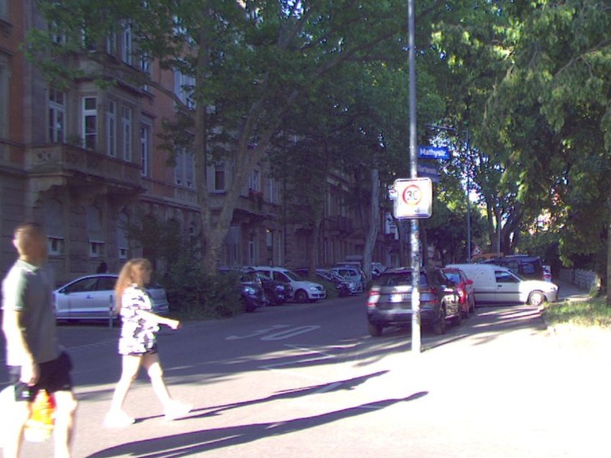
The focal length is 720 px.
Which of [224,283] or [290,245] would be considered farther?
[290,245]

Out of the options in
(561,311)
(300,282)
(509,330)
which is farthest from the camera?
(300,282)

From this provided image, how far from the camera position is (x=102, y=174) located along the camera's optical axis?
88.7ft

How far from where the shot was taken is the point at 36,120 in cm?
2562

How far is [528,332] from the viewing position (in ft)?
45.1

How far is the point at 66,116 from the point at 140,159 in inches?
249

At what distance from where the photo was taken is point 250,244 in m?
46.3

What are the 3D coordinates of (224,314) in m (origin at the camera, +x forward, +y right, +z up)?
(22.96, -2.50, -2.63)

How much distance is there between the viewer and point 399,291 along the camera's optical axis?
15749 mm

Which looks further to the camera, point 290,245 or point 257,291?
point 290,245

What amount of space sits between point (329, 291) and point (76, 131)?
1438 centimetres

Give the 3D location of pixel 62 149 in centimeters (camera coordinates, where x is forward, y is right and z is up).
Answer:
(2511, -799, 250)

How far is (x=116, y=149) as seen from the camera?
93.4 feet

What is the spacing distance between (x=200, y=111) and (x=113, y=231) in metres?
6.87

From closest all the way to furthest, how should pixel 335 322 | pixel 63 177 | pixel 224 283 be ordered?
1. pixel 335 322
2. pixel 224 283
3. pixel 63 177

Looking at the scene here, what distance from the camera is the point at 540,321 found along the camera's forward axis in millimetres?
15690

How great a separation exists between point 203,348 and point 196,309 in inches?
353

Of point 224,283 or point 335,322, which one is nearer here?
point 335,322

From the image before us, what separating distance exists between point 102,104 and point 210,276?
8.20 meters

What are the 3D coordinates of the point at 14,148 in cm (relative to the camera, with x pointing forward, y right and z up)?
(2502, -950, 251)

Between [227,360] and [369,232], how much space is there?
37162 millimetres

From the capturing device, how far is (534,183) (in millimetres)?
20943

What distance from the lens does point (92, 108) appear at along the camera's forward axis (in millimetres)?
27705
